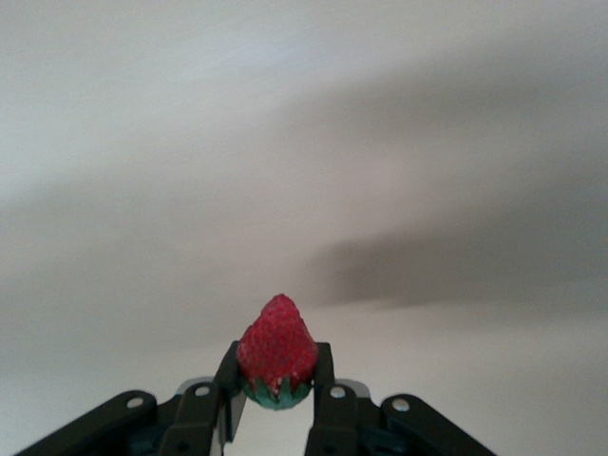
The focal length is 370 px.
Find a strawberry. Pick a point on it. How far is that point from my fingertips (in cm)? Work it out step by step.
Where the fingertips would meet: pixel (282, 363), depth ~ 16.4 cm
Strawberry: pixel (277, 351), depth ~ 13.3 cm
Ahead = object depth - fingertip depth = 13.3 - 16.4 = -3.1 cm
Right of the fingertips ~ 0.0 cm
Down from the fingertips ~ -1.6 cm
Total distance = sqrt(ahead**2 + right**2 + down**2) = sqrt((-3.1)**2 + 0.0**2 + (-1.6)**2) = 3.5 cm
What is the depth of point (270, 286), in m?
0.229
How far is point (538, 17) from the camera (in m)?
0.155
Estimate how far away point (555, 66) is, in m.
0.161
